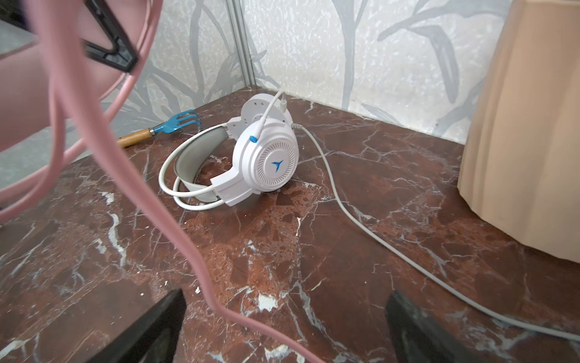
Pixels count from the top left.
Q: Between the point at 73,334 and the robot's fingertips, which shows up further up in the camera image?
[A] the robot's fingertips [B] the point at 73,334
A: [A]
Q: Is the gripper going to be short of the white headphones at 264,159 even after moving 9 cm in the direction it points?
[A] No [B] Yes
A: [B]
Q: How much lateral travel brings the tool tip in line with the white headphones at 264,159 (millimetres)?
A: 20 mm to the left
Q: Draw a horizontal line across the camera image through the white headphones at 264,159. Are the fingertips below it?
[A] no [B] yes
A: [B]
